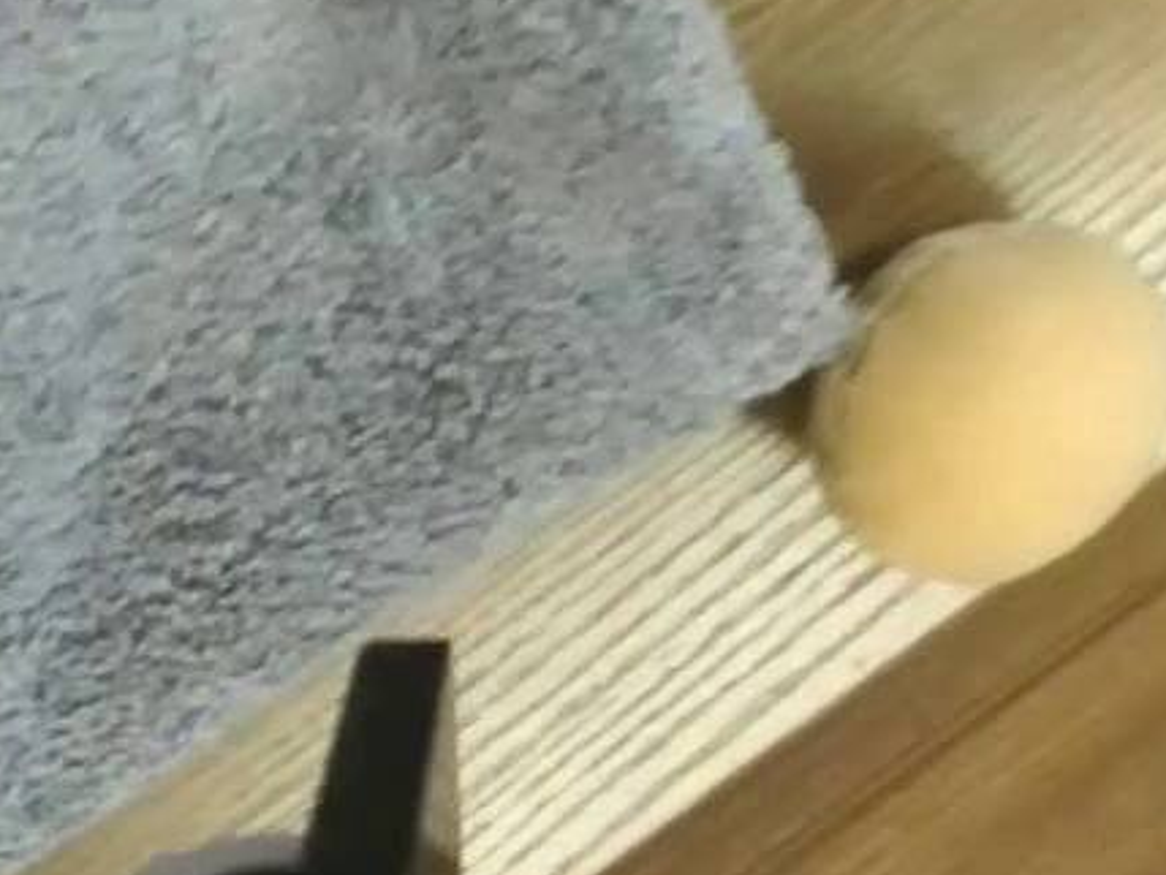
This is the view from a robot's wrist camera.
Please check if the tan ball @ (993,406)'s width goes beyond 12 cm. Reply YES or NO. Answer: NO
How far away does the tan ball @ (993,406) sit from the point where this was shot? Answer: 25.3 cm, roughly.
